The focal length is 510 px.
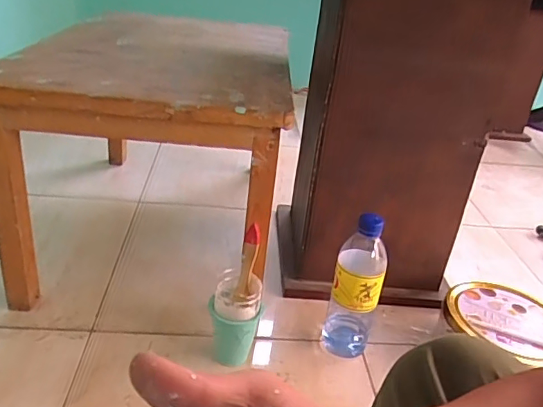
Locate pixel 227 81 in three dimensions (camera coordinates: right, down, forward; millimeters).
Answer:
(-63, -176, 734)

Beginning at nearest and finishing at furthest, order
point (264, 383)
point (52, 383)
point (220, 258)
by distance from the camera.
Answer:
point (264, 383), point (52, 383), point (220, 258)

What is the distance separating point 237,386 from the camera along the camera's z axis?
22.2 centimetres

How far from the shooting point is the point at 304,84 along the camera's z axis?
193.2cm

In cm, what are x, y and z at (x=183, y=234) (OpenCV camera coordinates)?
(-17.4, 6.3, 101.3)

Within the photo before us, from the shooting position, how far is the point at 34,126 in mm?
630

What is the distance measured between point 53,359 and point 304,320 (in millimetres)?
363

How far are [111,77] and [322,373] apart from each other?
493mm

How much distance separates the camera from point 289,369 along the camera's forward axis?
2.325 feet

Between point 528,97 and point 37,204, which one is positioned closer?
point 37,204

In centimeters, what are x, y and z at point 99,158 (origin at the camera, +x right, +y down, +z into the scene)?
(-41.9, -11.0, 124.1)

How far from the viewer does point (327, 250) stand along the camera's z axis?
2.719ft

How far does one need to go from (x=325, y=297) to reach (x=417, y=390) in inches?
17.26

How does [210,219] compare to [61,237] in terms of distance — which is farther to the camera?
[210,219]

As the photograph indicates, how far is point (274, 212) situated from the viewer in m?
1.090

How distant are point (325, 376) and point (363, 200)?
0.860ft

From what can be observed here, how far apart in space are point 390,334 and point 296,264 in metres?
0.188

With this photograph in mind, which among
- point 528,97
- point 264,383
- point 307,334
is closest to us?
point 264,383

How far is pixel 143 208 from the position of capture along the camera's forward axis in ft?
3.581

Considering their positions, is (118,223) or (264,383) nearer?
(264,383)

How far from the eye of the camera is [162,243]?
3.277ft

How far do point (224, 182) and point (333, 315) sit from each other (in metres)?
0.527

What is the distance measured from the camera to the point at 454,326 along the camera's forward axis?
0.743 meters
